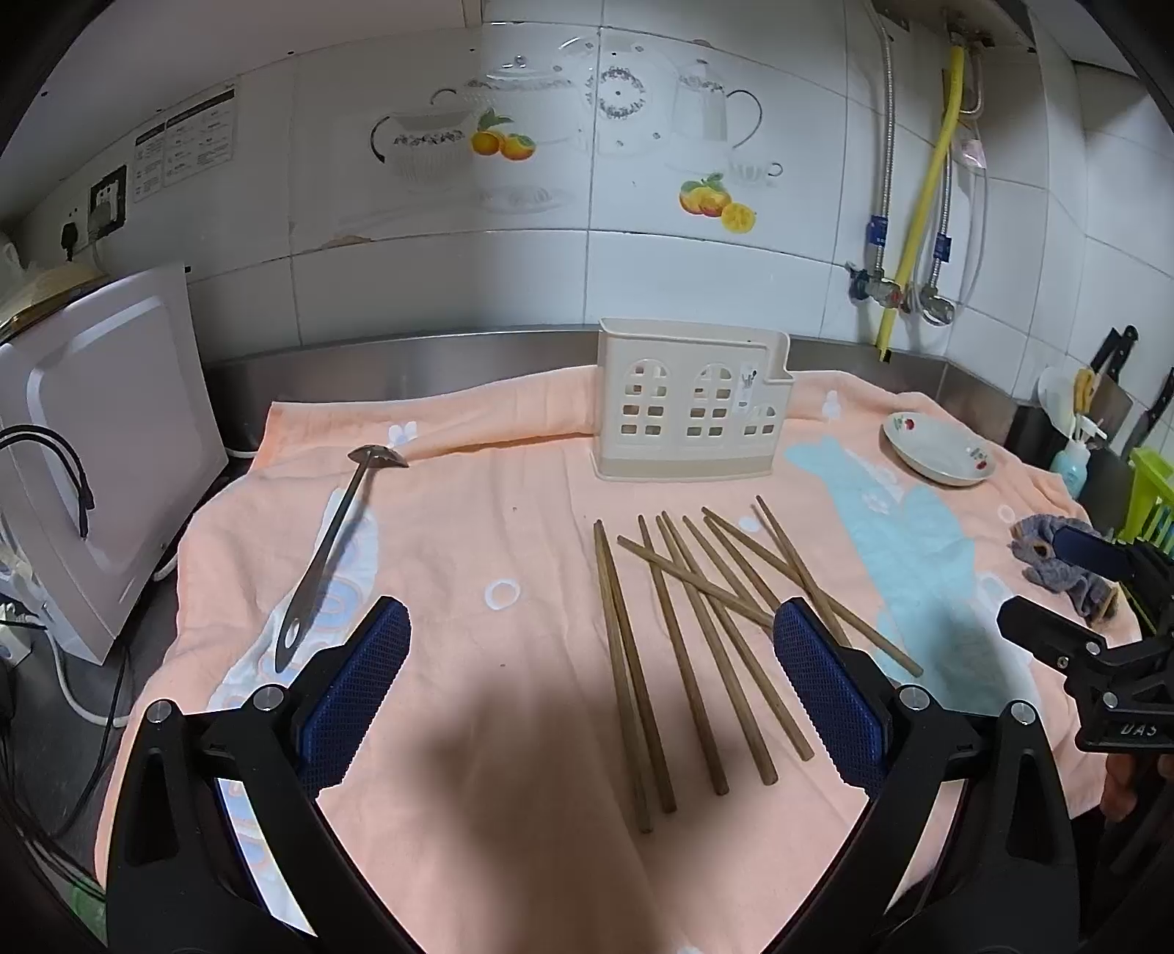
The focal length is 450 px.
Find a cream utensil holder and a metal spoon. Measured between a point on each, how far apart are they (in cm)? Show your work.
Cream utensil holder: pixel (690, 401), depth ≈ 39.3 cm
Metal spoon: pixel (331, 544), depth ≈ 30.1 cm
Offset across the image ≈ 31.0 cm
Depth offset = 39.3 − 30.1 = 9.2 cm
Straight-line distance = √(offset across the image² + depth offset²) = √(31.0² + 9.2²) = 32.3 cm
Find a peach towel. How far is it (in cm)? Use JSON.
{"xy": [478, 734], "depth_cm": 20.8}
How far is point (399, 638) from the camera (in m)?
0.100
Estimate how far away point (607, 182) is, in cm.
40.3
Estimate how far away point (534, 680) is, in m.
0.242
